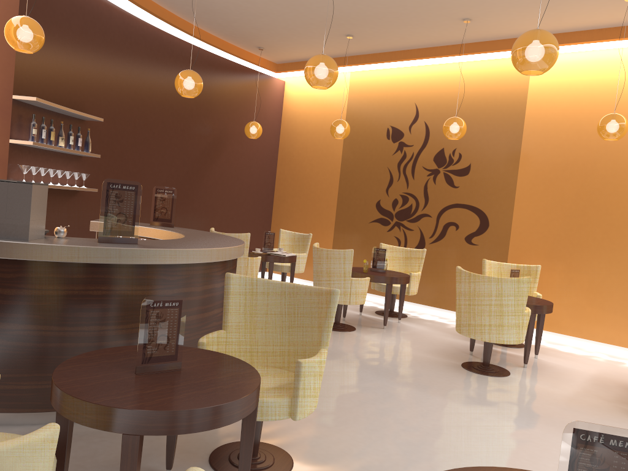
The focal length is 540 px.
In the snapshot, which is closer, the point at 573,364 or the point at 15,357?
the point at 15,357

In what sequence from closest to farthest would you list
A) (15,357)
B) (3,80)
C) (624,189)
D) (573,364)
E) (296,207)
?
(15,357) < (3,80) < (573,364) < (624,189) < (296,207)

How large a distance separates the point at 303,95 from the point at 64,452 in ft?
28.3

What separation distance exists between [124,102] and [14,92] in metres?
1.99

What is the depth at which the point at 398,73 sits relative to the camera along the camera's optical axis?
8.92 m

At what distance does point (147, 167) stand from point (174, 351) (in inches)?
237

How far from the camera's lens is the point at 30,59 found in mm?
5710

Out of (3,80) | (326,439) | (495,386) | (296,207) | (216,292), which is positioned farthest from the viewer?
(296,207)

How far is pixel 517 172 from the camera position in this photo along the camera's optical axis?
771 centimetres

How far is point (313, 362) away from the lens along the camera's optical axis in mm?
2840

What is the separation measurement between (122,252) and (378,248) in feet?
14.8

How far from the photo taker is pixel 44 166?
6.13 metres

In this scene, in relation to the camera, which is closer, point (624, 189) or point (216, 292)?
point (216, 292)

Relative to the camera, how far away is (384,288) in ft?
25.5

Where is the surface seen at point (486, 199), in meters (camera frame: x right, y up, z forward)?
(2.53, 0.53, 7.98)

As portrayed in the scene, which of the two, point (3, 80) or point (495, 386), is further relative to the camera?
point (3, 80)

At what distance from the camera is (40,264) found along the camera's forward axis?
3.16m

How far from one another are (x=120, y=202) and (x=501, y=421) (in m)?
3.18

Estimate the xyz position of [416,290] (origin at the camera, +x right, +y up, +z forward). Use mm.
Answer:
(1483, -793, 7853)

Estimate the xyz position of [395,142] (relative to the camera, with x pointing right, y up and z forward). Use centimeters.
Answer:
(135, 153, 894)

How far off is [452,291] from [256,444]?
577 cm

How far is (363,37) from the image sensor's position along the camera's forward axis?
7948 millimetres

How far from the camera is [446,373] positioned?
523 centimetres
